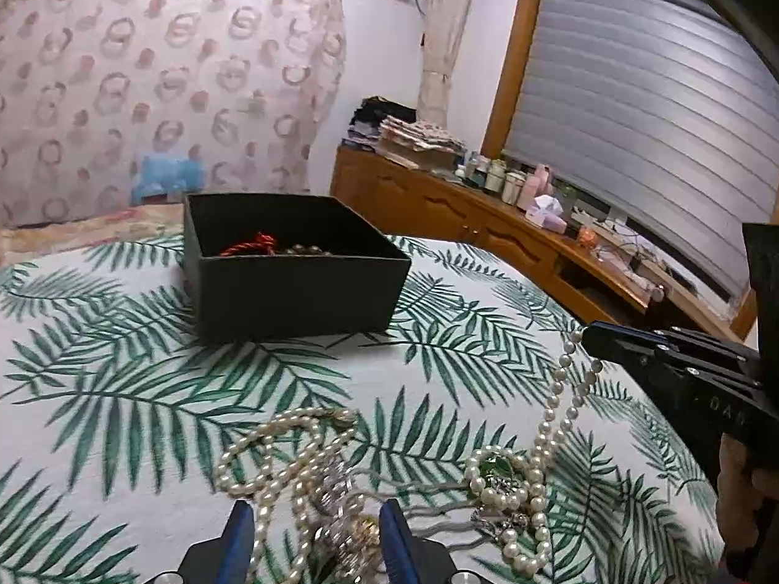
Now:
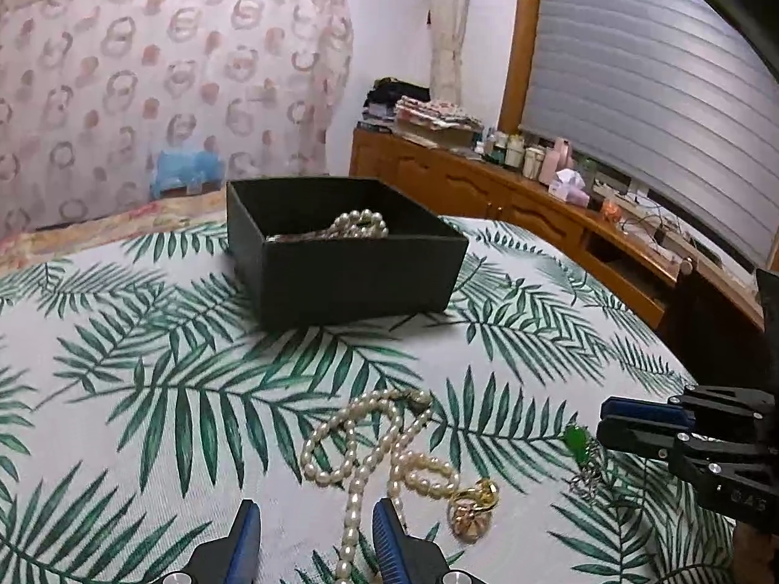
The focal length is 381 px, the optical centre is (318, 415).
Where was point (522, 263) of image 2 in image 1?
[479, 285]
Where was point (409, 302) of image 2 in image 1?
[349, 321]
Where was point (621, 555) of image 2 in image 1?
[553, 583]
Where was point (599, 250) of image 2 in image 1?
[571, 276]
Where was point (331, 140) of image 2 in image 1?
[314, 156]
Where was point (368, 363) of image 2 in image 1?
[297, 380]
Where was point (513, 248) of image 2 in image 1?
[473, 270]
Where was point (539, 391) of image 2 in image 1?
[476, 414]
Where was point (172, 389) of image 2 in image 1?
[108, 397]
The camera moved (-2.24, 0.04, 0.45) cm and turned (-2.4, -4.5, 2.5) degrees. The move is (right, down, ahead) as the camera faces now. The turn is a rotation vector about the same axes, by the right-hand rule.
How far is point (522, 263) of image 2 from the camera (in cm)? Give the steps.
In image 1: (479, 285)
Lens distortion: too large to triangulate
Depth ~ 33.5 cm
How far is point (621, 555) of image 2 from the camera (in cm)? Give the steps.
In image 1: (553, 583)
Lens distortion: too large to triangulate
Depth ~ 13.4 cm
